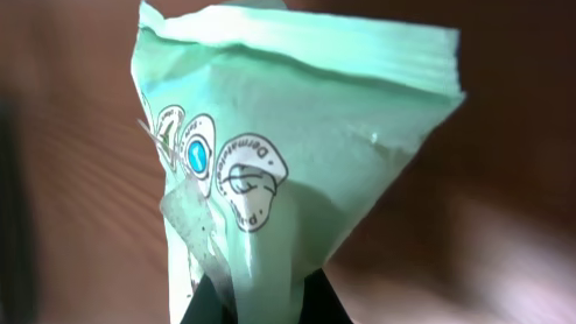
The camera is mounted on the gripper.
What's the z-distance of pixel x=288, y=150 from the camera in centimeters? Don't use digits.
Eight centimetres.
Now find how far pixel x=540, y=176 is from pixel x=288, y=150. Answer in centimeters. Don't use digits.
Six centimetres.
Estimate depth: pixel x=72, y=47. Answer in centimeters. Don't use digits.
Twenty-six centimetres.
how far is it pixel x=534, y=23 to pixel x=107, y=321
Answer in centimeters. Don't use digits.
Thirty-three centimetres.
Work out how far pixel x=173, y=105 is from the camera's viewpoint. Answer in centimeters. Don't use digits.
Eleven centimetres.
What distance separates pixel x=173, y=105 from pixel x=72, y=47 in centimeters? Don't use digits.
Twenty-one centimetres.
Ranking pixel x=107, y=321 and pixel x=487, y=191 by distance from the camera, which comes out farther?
Pixel x=107, y=321.
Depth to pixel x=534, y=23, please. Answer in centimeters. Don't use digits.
Nine centimetres.
